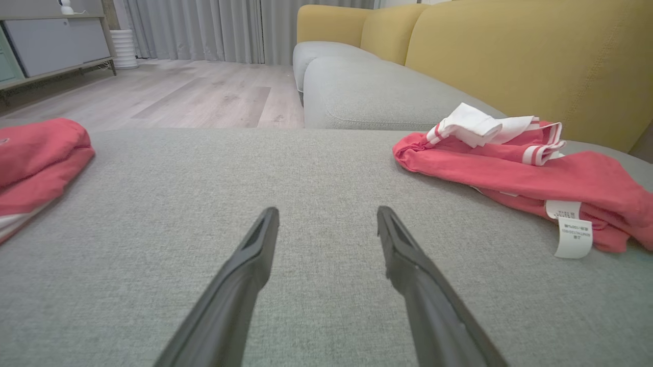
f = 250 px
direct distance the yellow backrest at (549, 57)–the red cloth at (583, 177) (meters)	0.634
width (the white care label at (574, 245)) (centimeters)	2.6
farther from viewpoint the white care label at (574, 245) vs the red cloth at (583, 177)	red cloth
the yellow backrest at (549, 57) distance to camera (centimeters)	62.5
